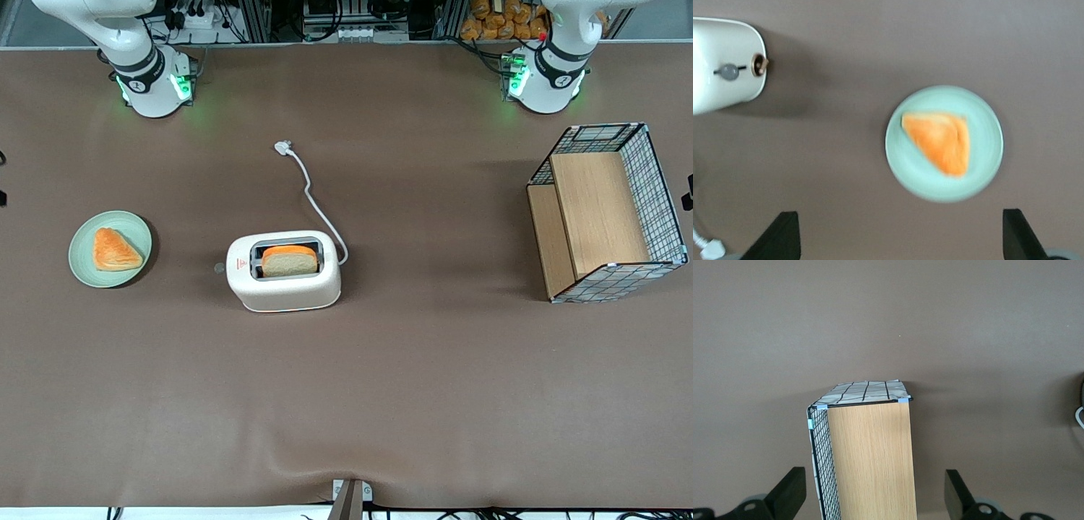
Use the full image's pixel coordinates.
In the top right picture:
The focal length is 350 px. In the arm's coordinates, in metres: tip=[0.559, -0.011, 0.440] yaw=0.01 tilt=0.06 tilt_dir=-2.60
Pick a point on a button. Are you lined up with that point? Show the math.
Button: pixel (728, 70)
Where the gripper would land: (935, 78)
Gap right in the picture ~ -0.270 m
Gap up in the picture ~ 0.032 m
Picture right, in the arm's axes = (cos(yaw), sin(yaw)) = (cos(0.01), sin(0.01)) = (1.000, 0.010)
Picture up, in the arm's axes = (-sin(yaw), cos(yaw)) = (-0.010, 1.000)
Move = gap right * picture right + gap up * picture up = -0.270 * (1.000, 0.010) + 0.032 * (-0.010, 1.000) = (-0.270, 0.029) m
Target = tip + move = (0.559, -0.011) + (-0.270, 0.029) = (0.289, 0.018) m
Distance to move = sqrt((-0.270)**2 + 0.029**2) = 0.272 m
Lined up (within 0.02 m)? 0.272 >= 0.02, so no
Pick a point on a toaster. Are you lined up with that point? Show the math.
Toaster: pixel (699, 65)
Where the gripper would land: (935, 78)
Gap right in the picture ~ -0.298 m
Gap up in the picture ~ 0.041 m
Picture right, in the arm's axes = (cos(yaw), sin(yaw)) = (cos(0.01), sin(0.01)) = (1.000, 0.010)
Picture up, in the arm's axes = (-sin(yaw), cos(yaw)) = (-0.010, 1.000)
Move = gap right * picture right + gap up * picture up = -0.298 * (1.000, 0.010) + 0.041 * (-0.010, 1.000) = (-0.298, 0.038) m
Target = tip + move = (0.559, -0.011) + (-0.298, 0.038) = (0.261, 0.027) m
Distance to move = sqrt((-0.298)**2 + 0.038**2) = 0.300 m
Lined up (within 0.02 m)? 0.300 >= 0.02, so no
